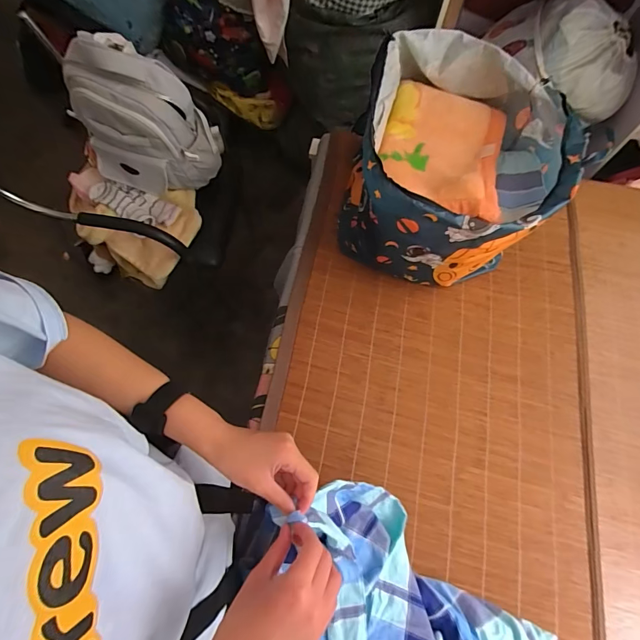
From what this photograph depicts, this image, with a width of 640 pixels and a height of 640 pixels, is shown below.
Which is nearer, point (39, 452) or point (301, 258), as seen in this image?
point (39, 452)

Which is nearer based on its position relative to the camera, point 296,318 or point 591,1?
point 296,318

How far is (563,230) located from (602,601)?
2.797ft

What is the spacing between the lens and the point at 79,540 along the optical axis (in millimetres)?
247

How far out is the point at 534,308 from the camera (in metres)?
0.975

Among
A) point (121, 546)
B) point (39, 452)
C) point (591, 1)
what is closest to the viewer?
point (39, 452)

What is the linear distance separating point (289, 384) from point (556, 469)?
2.009ft

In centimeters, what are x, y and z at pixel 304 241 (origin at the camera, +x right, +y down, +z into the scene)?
(-4.3, -21.3, 105.4)

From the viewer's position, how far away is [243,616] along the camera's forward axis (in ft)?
1.024

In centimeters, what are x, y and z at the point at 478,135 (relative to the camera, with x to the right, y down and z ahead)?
(36.6, -42.5, 89.0)

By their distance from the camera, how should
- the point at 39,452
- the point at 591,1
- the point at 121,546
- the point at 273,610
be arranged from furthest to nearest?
the point at 591,1
the point at 273,610
the point at 121,546
the point at 39,452

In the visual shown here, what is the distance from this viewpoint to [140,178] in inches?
42.75

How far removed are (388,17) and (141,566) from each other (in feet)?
4.898

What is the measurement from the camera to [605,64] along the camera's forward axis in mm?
1244

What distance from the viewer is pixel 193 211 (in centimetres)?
113.5

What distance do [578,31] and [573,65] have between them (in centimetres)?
9.2

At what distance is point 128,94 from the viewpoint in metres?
0.891

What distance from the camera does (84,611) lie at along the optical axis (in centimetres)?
24.0

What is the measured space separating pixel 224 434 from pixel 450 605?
23.08 inches

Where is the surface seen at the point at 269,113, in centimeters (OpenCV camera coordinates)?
(-20.8, -85.4, 159.6)

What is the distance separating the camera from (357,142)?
110.1 cm

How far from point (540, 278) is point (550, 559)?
2.116 feet

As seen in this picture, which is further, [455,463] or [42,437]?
[455,463]
